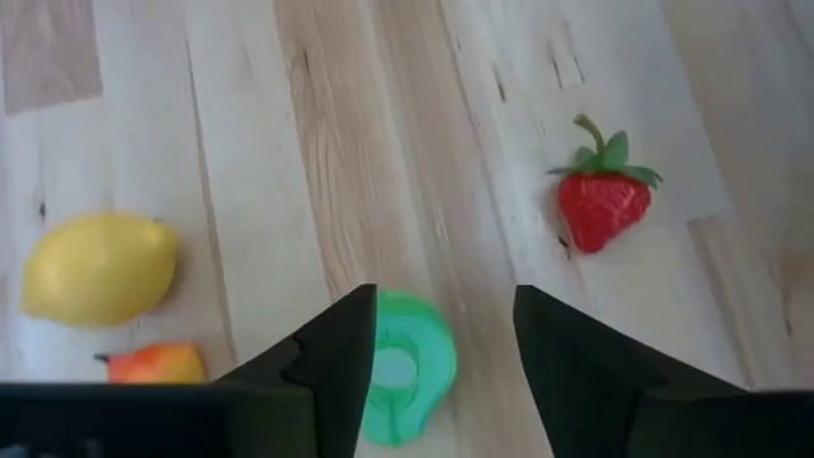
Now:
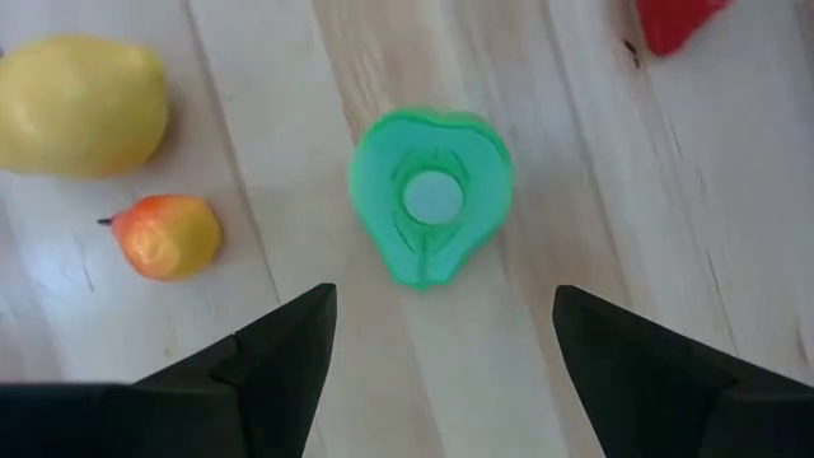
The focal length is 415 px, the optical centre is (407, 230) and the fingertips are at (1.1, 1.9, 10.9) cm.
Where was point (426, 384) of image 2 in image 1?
out of view
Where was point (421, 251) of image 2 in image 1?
[390, 413]
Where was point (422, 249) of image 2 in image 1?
[391, 412]
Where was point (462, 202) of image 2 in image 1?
[417, 373]
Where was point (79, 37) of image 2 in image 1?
[114, 217]
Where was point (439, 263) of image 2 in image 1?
[407, 421]
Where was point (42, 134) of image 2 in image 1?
[67, 292]
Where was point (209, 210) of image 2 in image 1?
[197, 357]
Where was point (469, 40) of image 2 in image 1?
[433, 229]
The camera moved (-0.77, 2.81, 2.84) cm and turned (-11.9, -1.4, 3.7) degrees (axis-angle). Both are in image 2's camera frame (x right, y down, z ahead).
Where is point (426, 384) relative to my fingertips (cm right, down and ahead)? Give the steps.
In image 1: out of view, so can't triangulate
Depth by eye ≈ 15.2 cm
Right of the camera = (x - centre x) * depth / focal length = (426 - 407) * 15.2 / 415 = 0.7 cm
Down from the camera = (y - centre y) * depth / focal length = (384 - 230) * 15.2 / 415 = 5.6 cm
Offset = (right, down, depth) - fingertips = (0.7, 5.6, 15.2) - (1.1, 1.9, 10.9) = (-0.4, 3.7, 4.3) cm
Between the fingers? no
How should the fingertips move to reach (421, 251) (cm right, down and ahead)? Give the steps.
In image 1: (390, 413)
Lens distortion: small
With the camera's turn undone = (390, 413) rotated by (11.9, 1.4, -3.7) degrees = (409, 318)
Parallax in y = 318 - 251 = 67 px
Pixels from centre = 318 - 230 = 88 px
Depth = (focal length * move down - pixels from centre * move ahead) / parallax = (415 * 2.81 - 88 * 2.84) / 67 = (1166.15 - 249.92) / 67 = 916.23 / 67 = 13.7 cm
Right of the camera = (x - centre x) * depth / focal length = (421 - 407) * 13.7 / 415 = 0.5 cm
Down from the camera = (y - centre y) * depth / focal length = (251 - 230) * 13.7 / 415 = 0.7 cm
Offset = (right, down, depth) - fingertips = (0.5, 0.7, 13.7) - (1.1, 1.9, 10.9) = (-0.6, -1.2, 2.8) cm
Between the fingers? no
